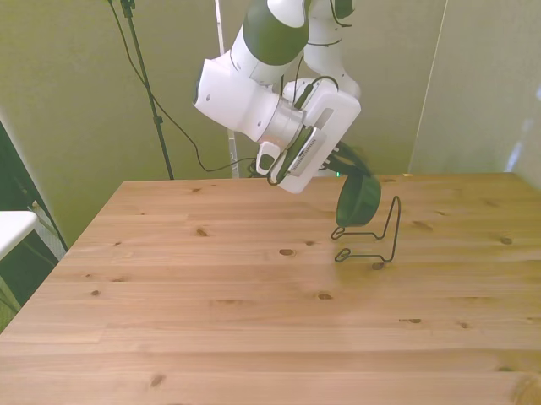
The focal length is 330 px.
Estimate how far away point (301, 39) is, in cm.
48.5
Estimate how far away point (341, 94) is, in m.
0.529
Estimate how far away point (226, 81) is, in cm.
49.9
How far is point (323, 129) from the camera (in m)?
0.554
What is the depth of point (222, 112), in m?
0.512
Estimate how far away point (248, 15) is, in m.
0.474
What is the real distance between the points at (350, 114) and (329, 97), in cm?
4.6
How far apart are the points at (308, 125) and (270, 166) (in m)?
0.095
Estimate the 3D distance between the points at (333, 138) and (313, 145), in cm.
3.6
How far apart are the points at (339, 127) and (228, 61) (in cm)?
21.2
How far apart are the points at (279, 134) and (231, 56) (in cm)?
15.5
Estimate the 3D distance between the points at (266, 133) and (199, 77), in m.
0.130
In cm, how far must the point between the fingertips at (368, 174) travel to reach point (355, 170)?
3.3
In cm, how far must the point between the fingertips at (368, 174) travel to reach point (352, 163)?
4.7
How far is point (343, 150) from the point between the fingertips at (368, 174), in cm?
7.8
